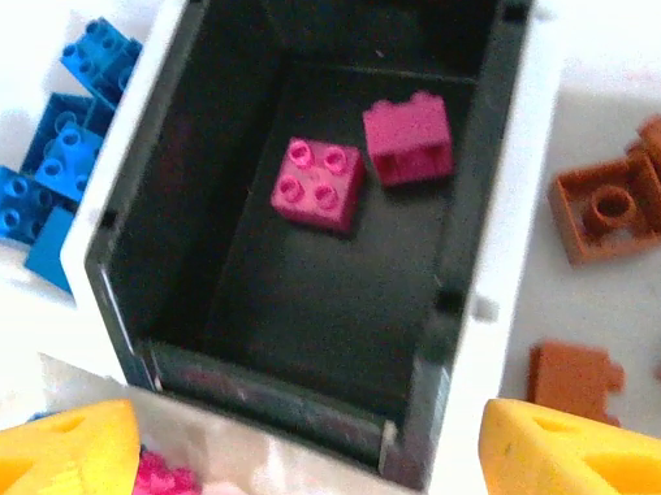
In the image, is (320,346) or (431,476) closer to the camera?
(431,476)

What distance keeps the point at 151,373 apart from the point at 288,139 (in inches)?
4.84

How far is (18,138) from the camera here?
0.829ft

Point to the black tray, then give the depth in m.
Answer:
(475,176), 0.142 m

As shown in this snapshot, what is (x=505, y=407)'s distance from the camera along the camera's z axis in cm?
8.7

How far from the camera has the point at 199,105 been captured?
0.628 ft

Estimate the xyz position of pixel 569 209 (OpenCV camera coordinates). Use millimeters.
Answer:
(84, -13, 183)

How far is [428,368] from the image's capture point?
0.133 m

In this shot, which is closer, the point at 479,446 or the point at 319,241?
the point at 479,446

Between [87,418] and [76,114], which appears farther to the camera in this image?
[76,114]

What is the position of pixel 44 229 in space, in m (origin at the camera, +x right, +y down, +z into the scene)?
(-0.133, -0.008, 0.230)

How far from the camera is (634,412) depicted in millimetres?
185

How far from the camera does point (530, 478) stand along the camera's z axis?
0.078 meters

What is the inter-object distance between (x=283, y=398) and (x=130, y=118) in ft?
0.366

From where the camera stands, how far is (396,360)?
207 mm

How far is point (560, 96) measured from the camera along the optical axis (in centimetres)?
21.7

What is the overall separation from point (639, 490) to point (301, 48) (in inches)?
8.63
